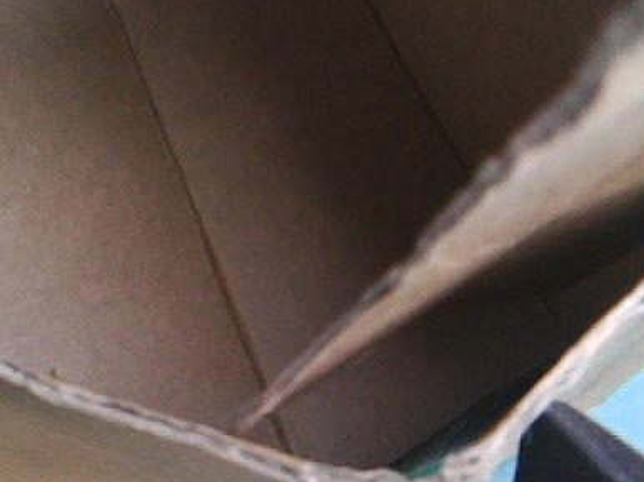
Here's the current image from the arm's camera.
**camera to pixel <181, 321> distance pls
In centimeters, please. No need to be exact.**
29

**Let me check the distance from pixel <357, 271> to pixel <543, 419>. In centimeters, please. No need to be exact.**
18

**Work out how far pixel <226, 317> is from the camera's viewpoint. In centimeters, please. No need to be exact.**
29

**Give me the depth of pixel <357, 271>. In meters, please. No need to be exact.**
0.29

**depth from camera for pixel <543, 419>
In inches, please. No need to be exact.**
5

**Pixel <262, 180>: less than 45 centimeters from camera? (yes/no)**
Yes

